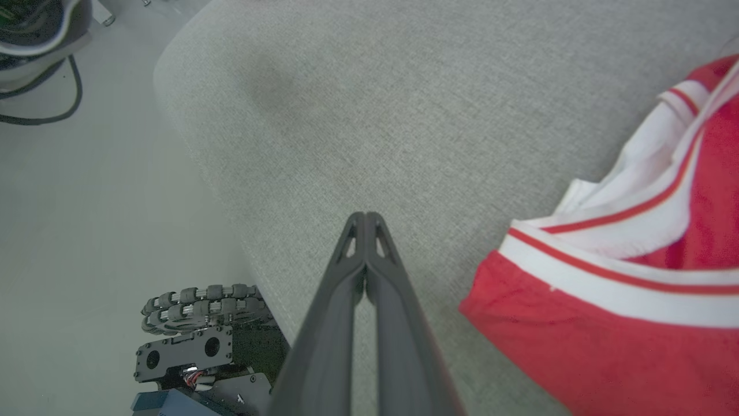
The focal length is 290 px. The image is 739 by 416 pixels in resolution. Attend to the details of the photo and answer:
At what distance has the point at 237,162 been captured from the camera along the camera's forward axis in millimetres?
203

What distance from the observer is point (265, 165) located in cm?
19.4

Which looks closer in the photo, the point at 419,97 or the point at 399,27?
the point at 419,97

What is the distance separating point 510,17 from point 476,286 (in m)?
0.17

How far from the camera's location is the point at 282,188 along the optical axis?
18.3cm

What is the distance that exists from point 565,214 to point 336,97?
15.2cm

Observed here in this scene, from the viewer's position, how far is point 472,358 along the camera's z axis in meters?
0.12

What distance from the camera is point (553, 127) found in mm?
143

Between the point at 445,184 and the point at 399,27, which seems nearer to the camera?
the point at 445,184

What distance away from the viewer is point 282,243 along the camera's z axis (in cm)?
16.9

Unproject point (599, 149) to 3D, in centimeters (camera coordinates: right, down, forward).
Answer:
(11.2, -2.6, 13.3)

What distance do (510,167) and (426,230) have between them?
0.175ft

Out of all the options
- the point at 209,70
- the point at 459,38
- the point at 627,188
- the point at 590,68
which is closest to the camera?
the point at 627,188

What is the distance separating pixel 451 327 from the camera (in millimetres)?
127

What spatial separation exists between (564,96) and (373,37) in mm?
132

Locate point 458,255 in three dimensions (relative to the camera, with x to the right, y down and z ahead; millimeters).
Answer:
(44, 25, 136)

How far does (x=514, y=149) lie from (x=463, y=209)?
0.136ft

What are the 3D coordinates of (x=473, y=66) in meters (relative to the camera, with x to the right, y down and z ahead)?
(0.064, -0.084, 0.171)

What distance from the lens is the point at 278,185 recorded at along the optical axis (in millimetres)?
185

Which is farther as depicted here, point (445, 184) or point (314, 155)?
point (314, 155)

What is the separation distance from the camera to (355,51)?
20.4 centimetres

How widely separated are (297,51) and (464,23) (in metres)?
0.13

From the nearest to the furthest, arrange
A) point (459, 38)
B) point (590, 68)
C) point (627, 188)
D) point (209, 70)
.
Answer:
1. point (627, 188)
2. point (590, 68)
3. point (459, 38)
4. point (209, 70)
